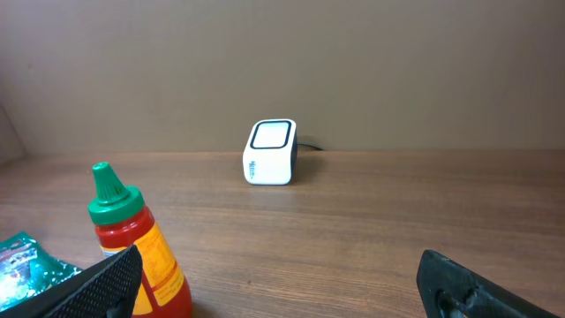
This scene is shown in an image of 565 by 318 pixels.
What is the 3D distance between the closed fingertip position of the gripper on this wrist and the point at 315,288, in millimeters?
239

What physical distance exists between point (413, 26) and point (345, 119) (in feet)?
0.674

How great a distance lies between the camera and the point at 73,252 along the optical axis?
0.415 m

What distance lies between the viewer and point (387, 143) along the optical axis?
0.599 metres

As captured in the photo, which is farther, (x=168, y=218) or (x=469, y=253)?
(x=168, y=218)

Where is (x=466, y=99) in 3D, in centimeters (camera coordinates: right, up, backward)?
(34.4, 10.8, -52.3)

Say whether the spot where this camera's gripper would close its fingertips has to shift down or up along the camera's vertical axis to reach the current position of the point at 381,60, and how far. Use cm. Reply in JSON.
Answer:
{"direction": "up", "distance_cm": 21.6}

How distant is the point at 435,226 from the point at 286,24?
43.0 centimetres

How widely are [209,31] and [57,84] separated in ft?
1.557

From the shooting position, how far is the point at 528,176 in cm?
44.9

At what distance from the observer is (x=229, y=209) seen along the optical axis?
0.466 meters

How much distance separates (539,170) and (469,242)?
24.9cm

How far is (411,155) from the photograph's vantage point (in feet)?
1.853

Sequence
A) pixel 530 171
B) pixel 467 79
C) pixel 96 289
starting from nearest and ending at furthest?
pixel 96 289 < pixel 530 171 < pixel 467 79

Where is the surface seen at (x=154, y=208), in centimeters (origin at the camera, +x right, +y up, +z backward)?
(-22.0, -8.9, -49.8)

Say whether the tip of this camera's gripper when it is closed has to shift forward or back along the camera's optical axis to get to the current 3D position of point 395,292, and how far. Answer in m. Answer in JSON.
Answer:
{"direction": "forward", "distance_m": 0.194}

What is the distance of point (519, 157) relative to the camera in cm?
50.7

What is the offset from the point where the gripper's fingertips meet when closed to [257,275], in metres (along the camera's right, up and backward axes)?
(-0.026, -0.102, -0.238)

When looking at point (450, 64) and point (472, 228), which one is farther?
point (450, 64)

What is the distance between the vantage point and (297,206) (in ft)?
1.479

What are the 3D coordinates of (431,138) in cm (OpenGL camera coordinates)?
(30.3, 3.9, -57.0)

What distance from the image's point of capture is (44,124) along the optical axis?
0.829 m

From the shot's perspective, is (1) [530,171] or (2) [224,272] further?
(1) [530,171]

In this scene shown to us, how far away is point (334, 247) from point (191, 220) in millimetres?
227

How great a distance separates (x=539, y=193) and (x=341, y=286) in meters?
0.337

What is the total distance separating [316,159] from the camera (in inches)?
23.66

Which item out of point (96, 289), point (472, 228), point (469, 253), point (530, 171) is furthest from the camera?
point (530, 171)
